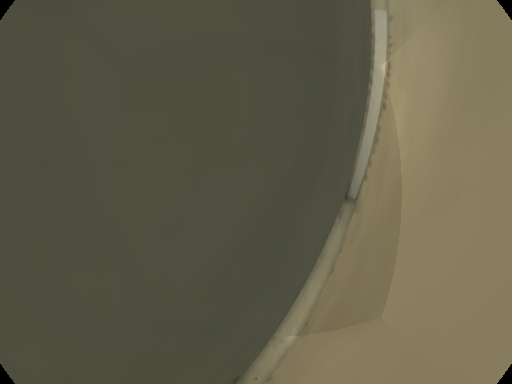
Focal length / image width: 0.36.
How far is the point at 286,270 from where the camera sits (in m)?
0.331

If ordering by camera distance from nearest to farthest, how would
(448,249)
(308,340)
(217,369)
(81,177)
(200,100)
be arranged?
(81,177) → (200,100) → (448,249) → (217,369) → (308,340)

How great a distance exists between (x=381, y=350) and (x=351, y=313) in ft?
0.662

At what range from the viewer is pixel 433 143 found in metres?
0.165

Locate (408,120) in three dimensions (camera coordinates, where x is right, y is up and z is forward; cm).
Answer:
(37.5, 17.6, 32.4)

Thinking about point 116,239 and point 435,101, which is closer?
point 116,239

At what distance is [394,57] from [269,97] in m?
1.150

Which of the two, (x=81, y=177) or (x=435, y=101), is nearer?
(x=81, y=177)

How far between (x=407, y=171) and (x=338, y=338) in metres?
0.349

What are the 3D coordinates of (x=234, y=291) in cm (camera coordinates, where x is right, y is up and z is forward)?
(-1.9, -9.0, 15.0)

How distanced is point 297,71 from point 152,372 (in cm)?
25.6

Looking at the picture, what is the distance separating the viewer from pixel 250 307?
217mm

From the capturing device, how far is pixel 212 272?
0.357ft

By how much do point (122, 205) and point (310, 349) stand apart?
629 millimetres

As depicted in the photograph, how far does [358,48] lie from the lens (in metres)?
0.361

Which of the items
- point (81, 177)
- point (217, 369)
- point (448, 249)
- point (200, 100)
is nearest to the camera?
point (81, 177)

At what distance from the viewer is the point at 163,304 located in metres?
0.077

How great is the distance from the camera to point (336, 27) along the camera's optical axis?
0.162 meters

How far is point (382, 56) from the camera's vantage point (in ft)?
3.304

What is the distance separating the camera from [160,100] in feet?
0.159

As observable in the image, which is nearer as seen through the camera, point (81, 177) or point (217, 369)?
point (81, 177)

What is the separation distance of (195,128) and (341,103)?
32.1 cm

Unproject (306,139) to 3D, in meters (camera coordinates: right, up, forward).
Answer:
(0.051, 0.053, 0.176)
